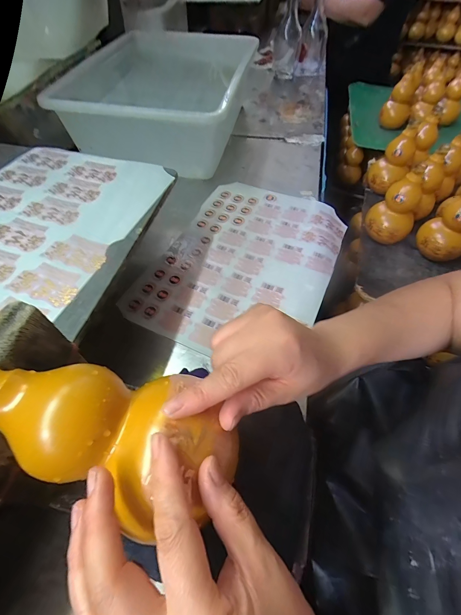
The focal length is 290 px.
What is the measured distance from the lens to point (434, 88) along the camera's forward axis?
92.8 cm

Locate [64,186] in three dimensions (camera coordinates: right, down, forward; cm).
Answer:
(-23.4, -17.0, 41.4)

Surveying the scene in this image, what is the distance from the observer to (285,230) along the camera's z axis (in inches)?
21.30

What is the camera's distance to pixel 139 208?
1.289 feet

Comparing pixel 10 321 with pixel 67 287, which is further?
pixel 67 287

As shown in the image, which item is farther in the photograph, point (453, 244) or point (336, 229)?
point (453, 244)

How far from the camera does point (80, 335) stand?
11.31 inches

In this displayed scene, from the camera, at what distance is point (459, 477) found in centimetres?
17.1

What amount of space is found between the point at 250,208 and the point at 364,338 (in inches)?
15.71

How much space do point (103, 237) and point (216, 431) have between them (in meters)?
0.28

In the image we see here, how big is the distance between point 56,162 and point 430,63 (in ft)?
6.36

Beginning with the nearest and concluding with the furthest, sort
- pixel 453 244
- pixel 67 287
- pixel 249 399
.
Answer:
pixel 249 399, pixel 67 287, pixel 453 244

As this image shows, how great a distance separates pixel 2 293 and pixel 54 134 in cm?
48.9

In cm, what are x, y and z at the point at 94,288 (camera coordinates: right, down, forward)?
(-14.5, -2.0, 31.3)

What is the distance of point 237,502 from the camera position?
0.16m

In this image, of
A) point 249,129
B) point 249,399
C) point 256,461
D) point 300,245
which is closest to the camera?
point 249,399

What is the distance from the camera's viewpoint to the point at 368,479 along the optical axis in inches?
12.24

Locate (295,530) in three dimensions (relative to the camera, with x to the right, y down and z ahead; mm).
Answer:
(49, 167, 220)

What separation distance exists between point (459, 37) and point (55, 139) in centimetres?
179.3

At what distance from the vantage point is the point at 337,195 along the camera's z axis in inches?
43.66

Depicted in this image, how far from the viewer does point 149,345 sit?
41.6 centimetres

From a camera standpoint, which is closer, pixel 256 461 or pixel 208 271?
pixel 256 461

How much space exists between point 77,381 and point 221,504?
0.12m
